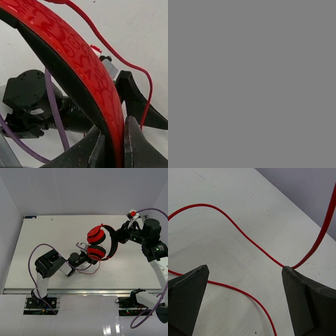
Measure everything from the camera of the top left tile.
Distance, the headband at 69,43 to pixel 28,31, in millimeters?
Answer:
15
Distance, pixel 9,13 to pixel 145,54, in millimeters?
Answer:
508
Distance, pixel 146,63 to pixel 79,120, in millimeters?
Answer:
235
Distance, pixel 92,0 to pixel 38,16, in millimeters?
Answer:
651
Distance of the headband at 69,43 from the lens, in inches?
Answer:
4.1
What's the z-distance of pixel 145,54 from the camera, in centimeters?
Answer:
58.1
